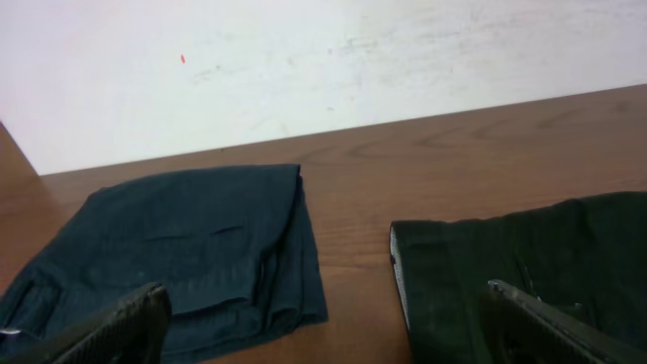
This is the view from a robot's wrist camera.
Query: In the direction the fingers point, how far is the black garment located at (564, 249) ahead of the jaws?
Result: 6.3 inches.
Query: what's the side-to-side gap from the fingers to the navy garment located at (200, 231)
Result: 4.8 inches left.
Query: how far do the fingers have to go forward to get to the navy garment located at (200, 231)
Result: 7.7 inches.
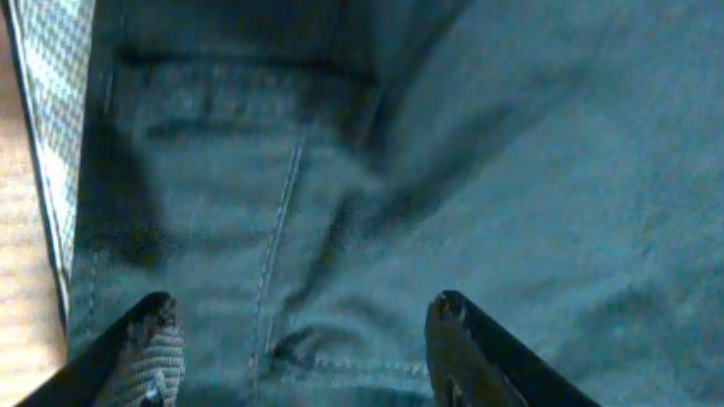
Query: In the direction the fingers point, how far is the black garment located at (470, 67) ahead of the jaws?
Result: 1.7 inches.
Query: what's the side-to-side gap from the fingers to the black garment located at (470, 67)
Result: 1.4 inches right.
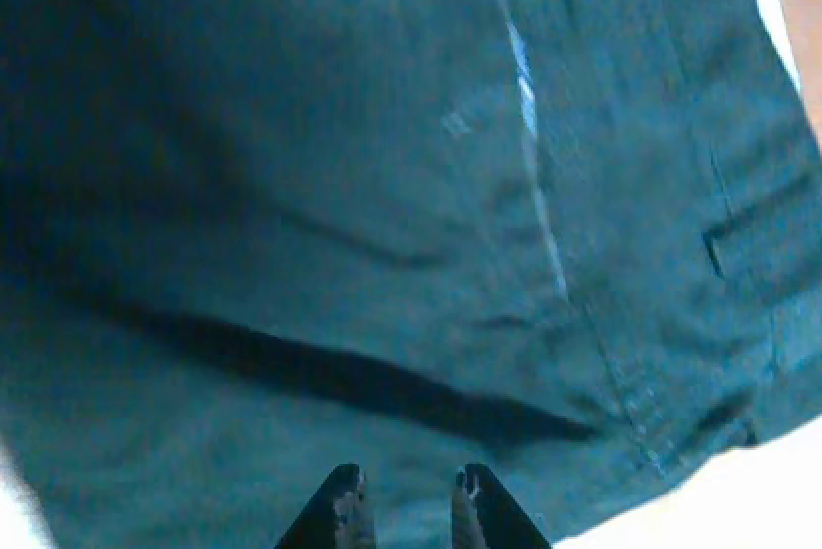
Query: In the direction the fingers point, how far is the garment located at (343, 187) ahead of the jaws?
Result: 4.0 inches.
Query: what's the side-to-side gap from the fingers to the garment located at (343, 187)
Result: 0.7 inches left.
